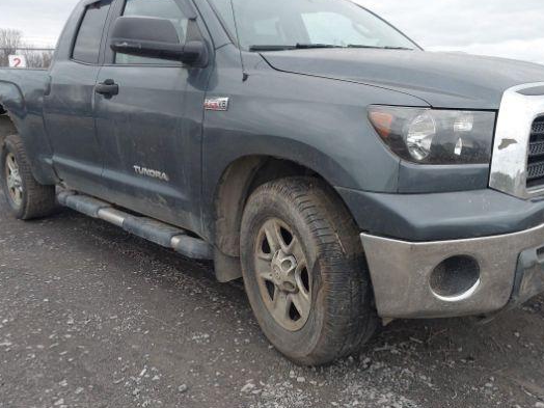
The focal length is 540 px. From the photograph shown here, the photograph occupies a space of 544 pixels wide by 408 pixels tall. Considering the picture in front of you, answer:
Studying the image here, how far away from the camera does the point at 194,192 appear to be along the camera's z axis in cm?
293

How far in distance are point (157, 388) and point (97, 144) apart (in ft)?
6.16

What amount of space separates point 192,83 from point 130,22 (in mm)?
424

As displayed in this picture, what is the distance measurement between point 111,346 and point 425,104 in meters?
1.97

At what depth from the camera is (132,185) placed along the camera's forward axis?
345 cm

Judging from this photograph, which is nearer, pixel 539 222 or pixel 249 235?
pixel 539 222

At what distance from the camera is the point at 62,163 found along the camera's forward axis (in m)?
4.26

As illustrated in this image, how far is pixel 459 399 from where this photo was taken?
2.29m

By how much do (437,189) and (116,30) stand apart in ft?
5.90

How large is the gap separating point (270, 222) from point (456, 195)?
89cm

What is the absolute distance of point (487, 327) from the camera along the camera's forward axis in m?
2.86

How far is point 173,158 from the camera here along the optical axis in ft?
9.90

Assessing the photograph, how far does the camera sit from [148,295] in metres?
3.48

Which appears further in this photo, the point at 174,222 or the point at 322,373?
the point at 174,222

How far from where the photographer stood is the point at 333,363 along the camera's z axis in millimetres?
2578

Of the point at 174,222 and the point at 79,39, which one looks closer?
the point at 174,222

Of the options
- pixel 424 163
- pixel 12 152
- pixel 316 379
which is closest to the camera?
pixel 424 163

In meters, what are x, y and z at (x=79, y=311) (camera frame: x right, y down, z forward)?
(-1.13, 0.63, 3.26)

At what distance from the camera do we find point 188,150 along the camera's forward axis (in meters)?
2.88

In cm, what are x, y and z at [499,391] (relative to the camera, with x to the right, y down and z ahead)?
(98, 81, 233)

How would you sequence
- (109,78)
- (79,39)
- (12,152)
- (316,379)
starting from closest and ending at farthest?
(316,379), (109,78), (79,39), (12,152)

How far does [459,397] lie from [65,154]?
3.28 meters

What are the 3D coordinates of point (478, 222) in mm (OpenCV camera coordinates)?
(747, 68, 1945)
